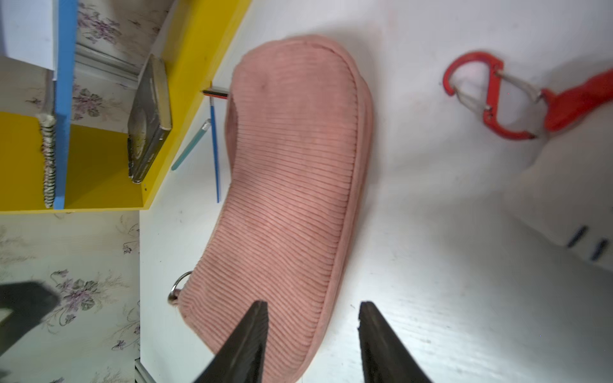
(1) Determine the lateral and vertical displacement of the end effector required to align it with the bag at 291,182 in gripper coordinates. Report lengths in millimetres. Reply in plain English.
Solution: The in-plane displacement from the gripper axis to the bag at 291,182 amounts to 14 mm left and 22 mm up.
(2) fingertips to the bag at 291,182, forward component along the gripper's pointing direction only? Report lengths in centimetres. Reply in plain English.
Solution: The forward offset of the bag at 291,182 from the gripper's fingertips along the tool axis is 8.1 cm.
